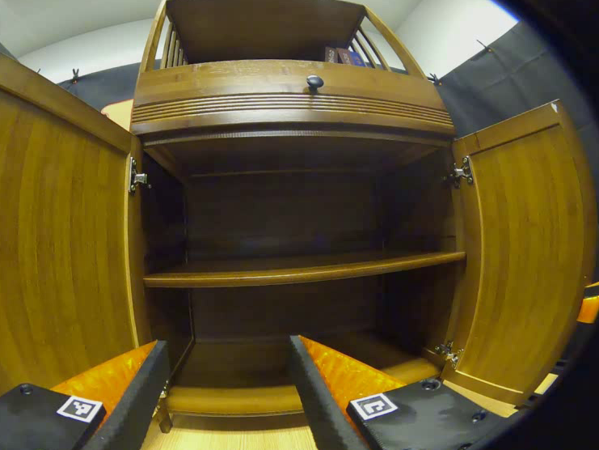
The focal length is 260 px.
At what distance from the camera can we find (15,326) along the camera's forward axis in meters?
0.081

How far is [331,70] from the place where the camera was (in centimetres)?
37.4

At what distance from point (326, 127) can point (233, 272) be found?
279 mm

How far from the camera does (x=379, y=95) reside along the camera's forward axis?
385 millimetres

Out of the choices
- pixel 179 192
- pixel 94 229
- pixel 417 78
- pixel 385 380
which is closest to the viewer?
pixel 385 380

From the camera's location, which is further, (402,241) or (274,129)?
(402,241)

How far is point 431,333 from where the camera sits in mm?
475

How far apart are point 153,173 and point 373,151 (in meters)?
0.407

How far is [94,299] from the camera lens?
19.3 cm

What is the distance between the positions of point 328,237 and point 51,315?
64.6 centimetres

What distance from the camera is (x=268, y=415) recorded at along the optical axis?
335mm

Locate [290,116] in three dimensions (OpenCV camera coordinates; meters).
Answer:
(-0.004, -0.174, 0.343)

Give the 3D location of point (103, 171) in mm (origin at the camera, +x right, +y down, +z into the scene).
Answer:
(-213, -71, 220)

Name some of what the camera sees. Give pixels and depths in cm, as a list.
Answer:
- shoe cabinet [292, 197]: 67.6 cm

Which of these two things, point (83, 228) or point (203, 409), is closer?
point (83, 228)

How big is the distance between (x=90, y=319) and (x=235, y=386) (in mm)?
356

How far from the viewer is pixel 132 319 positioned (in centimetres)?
25.9

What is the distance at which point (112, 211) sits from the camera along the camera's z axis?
24.3 centimetres
